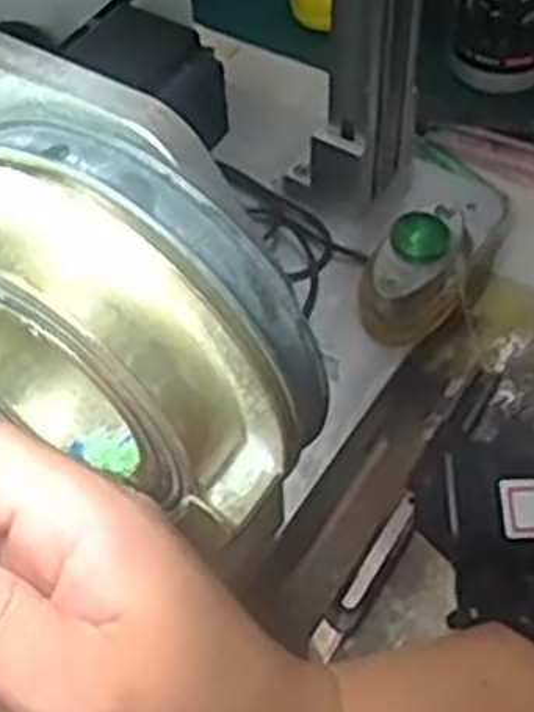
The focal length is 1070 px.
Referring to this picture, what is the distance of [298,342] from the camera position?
258 millimetres

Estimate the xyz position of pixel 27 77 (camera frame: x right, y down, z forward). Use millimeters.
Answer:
(-59, -68, 254)

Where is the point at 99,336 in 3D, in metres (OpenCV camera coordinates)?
(-0.038, -0.005, 0.238)

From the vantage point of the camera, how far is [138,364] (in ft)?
0.78

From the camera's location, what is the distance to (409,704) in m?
0.27

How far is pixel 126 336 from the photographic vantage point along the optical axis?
23.9 centimetres

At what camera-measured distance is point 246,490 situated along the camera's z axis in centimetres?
27.0

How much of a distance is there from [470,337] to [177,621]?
25.0cm

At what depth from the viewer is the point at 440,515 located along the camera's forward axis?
30.1cm

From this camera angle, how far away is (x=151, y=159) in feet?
0.80

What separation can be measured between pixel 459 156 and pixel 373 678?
11.93 inches

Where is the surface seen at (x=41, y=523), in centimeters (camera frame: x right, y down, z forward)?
(-5.3, 3.9, 25.1)

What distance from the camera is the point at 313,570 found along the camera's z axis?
39.8 cm

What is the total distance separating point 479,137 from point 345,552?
22.3 cm

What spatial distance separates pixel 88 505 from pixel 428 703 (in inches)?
3.79

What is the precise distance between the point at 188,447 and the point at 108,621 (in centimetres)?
4.2

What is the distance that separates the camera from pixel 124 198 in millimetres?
236
